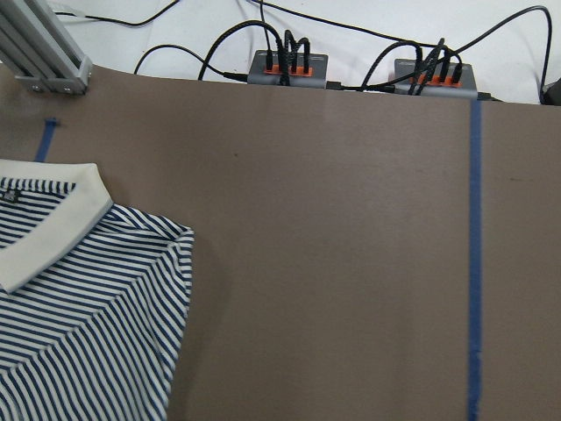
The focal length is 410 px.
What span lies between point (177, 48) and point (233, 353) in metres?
0.412

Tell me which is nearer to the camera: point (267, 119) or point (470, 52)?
point (267, 119)

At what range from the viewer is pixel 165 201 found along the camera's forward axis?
365mm

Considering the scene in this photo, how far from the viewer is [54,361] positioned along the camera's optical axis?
325 mm

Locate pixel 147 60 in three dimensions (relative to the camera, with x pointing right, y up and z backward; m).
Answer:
(-0.177, 0.196, -0.536)

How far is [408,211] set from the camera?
0.350m

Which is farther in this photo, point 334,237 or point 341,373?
point 334,237

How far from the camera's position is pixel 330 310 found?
0.327 meters

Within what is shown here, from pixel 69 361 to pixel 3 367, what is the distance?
0.179 feet

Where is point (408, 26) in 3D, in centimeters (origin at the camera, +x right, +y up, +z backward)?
(16.7, 24.2, -53.6)

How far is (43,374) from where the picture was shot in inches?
12.67

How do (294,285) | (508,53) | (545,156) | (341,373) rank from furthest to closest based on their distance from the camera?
(508,53) > (545,156) > (294,285) > (341,373)

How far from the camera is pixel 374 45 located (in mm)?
523

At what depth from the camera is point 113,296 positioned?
1.111 feet

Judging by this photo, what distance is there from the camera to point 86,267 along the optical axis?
34.8 cm

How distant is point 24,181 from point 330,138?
28.0 cm

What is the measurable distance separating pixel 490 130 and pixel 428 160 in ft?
0.217

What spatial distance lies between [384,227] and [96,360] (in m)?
0.259

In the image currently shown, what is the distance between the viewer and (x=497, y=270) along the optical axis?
330mm

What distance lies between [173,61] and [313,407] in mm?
444

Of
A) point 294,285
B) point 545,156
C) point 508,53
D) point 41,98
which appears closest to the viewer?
point 294,285

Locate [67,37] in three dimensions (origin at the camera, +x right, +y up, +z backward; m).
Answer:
(-0.187, 0.150, -0.352)

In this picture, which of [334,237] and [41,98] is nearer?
[334,237]
